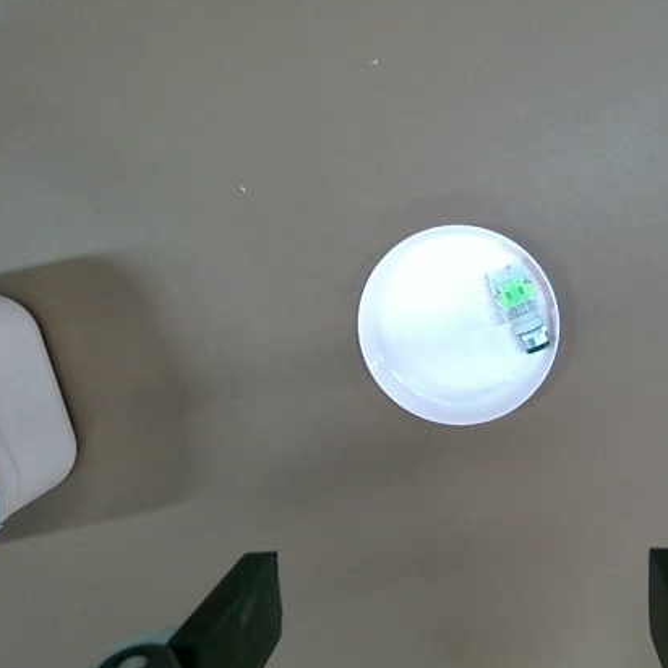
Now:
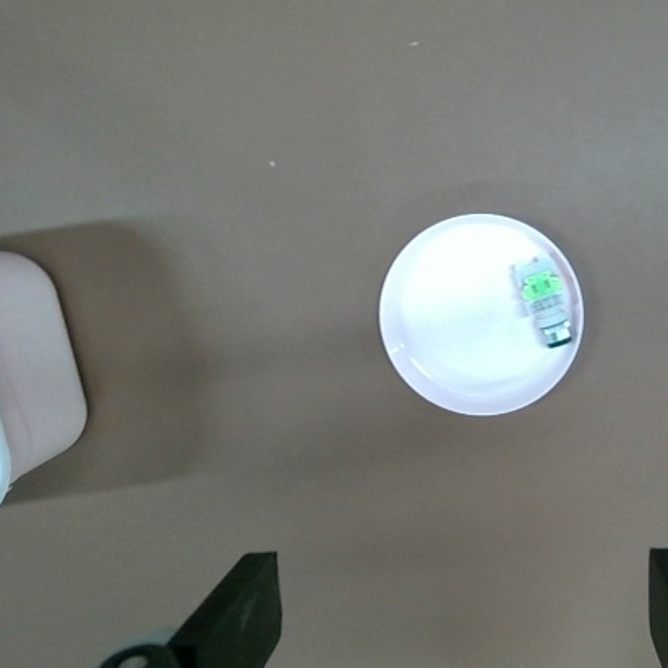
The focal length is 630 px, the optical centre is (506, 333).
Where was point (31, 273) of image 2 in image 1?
[12, 312]
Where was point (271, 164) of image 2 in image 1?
[242, 190]
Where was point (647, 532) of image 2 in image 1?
[643, 532]
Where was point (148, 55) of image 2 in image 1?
[114, 91]
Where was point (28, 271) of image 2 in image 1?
[9, 311]
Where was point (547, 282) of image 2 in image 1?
[520, 289]
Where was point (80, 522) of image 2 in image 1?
[77, 556]
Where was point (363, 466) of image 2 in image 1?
[353, 482]
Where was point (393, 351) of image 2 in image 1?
[373, 365]
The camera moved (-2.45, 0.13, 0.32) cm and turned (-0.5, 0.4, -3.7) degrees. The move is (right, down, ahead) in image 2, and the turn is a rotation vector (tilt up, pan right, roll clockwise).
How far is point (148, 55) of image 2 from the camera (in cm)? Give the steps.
Match in image 1: (114, 91)
Lens distortion: small
Corrected for the turn = (114, 91) rotated by (0.5, -0.4, 3.7) degrees = (123, 58)
Shift in x = 123 - 148 = -25 px
Pixels from centre = 123 - 506 = -383 px
Depth = (focal length × move right - pixels from centre × move ahead) / shift = (630 × (-2.45) - (-383) × 0.32) / (-25) = (-1543.5 - (-122.56)) / (-25) = -1420.94 / (-25) = 56.8 cm
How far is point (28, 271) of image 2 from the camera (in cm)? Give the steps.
Match in image 1: (9, 311)
Lens distortion: too large to triangulate
Depth ≈ 55.4 cm
